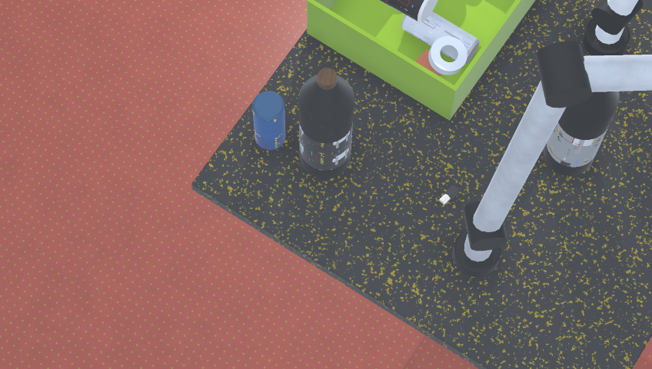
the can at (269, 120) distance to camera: 8.3 ft
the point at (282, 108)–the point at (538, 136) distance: 1.9 ft
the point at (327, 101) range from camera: 7.8 ft
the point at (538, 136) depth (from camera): 6.8 ft
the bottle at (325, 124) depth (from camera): 7.9 ft
